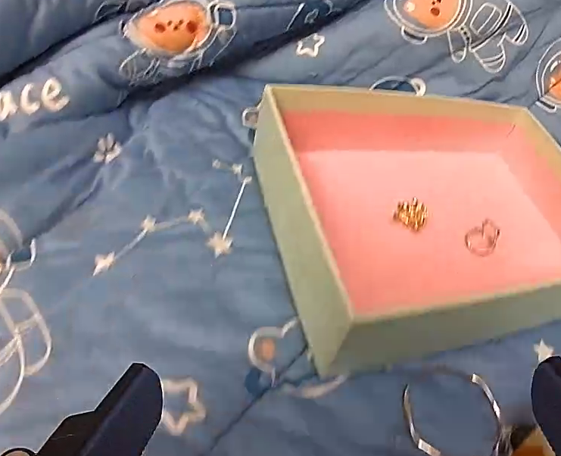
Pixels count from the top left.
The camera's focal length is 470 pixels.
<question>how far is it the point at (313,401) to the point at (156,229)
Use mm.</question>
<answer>109 millimetres</answer>
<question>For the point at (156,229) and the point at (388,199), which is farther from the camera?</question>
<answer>the point at (388,199)</answer>
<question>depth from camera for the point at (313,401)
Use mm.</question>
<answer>182 millimetres</answer>
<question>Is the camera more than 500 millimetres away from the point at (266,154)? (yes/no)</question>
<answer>no</answer>
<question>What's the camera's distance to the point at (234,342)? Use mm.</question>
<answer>194 millimetres</answer>
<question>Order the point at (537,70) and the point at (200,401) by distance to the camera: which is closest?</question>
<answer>the point at (200,401)</answer>
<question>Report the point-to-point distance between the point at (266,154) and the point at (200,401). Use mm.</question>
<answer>132 millimetres</answer>
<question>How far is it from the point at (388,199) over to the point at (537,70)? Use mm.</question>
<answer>204 millimetres</answer>
